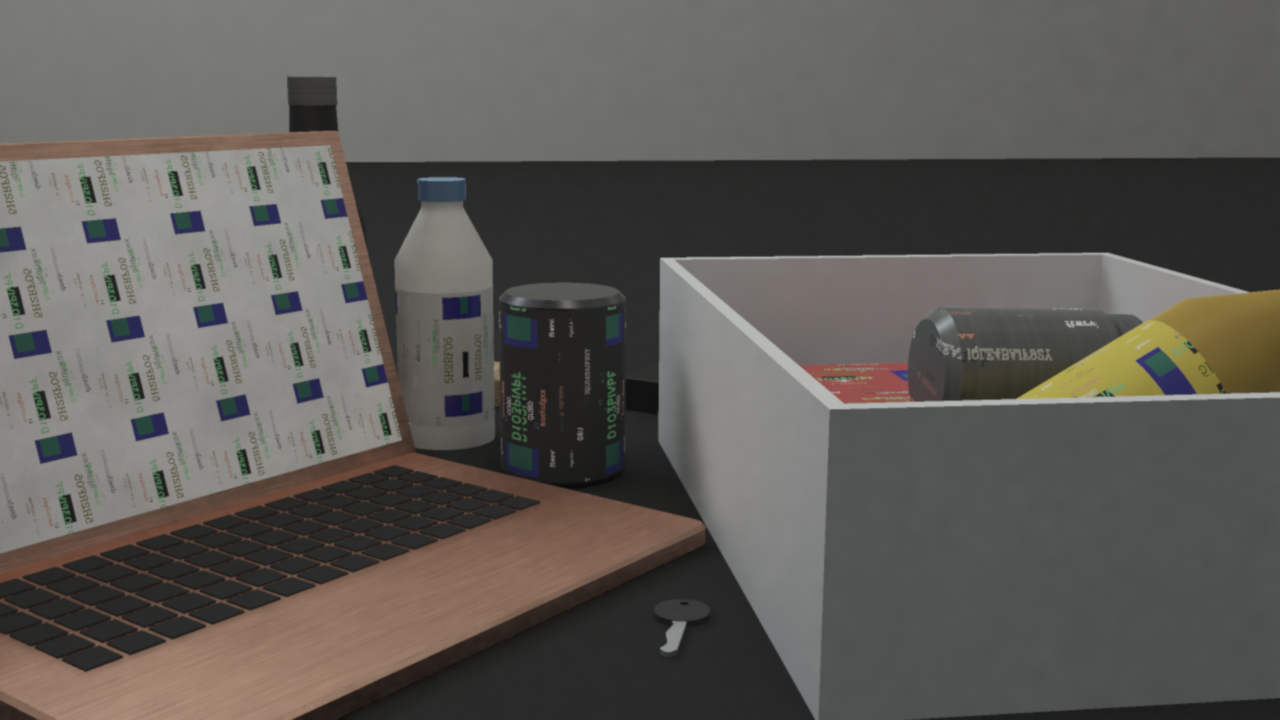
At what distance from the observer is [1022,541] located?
503 millimetres

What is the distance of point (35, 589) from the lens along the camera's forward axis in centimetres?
59.8

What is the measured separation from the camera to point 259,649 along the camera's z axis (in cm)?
54.1

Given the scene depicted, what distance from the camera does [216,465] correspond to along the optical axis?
71.4cm

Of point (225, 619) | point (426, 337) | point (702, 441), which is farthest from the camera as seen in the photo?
point (426, 337)

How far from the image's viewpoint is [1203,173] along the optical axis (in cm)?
336.2

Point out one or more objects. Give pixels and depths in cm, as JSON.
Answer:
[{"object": "can", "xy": [562, 383], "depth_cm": 77.4}, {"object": "key", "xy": [679, 620], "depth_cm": 59.5}]

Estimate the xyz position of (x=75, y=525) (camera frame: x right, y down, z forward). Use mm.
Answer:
(-267, 78, 650)

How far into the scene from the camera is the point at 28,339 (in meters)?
0.647

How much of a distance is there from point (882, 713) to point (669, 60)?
3.282 m

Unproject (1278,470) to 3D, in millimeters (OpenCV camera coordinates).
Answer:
(238, 41, 511)

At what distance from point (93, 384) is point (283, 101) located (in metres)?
2.977

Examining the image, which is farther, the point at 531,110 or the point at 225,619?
the point at 531,110

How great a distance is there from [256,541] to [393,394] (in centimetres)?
17.1

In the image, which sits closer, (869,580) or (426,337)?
(869,580)

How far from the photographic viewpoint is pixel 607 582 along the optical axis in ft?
2.069

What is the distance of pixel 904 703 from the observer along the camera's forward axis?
1.674ft

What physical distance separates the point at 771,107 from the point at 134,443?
3199 millimetres
